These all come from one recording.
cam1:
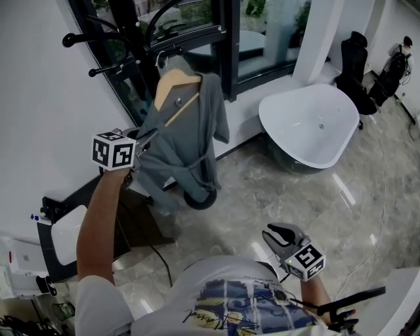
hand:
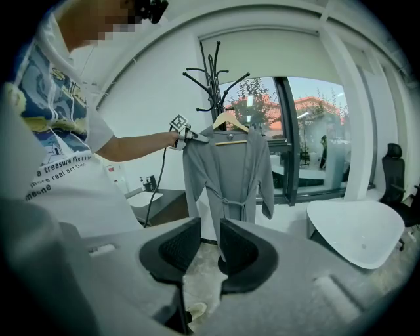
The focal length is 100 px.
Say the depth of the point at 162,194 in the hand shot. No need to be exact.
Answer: 0.88 metres
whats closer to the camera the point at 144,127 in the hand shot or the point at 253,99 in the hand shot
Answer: the point at 253,99 in the hand shot
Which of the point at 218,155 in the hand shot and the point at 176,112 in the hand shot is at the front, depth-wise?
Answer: the point at 218,155 in the hand shot
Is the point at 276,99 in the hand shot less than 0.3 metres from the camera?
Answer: no
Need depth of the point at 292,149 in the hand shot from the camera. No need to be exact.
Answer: 0.78 metres
